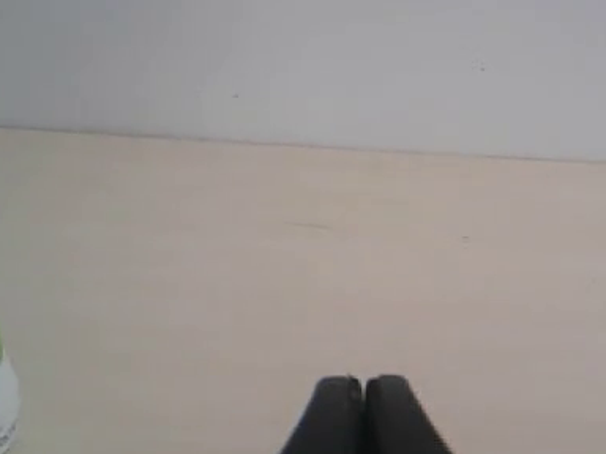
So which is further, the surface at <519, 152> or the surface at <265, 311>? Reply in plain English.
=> My answer is the surface at <519, 152>.
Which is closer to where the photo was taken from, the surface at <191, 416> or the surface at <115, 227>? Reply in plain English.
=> I'd say the surface at <191, 416>.
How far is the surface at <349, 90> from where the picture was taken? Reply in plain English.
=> 683mm or so.
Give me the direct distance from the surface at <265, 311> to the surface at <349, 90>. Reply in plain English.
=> About 265mm, straight-line.
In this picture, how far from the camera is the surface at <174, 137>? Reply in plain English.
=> Estimated at 721mm.
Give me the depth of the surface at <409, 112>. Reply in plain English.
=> Roughly 691mm from the viewpoint.
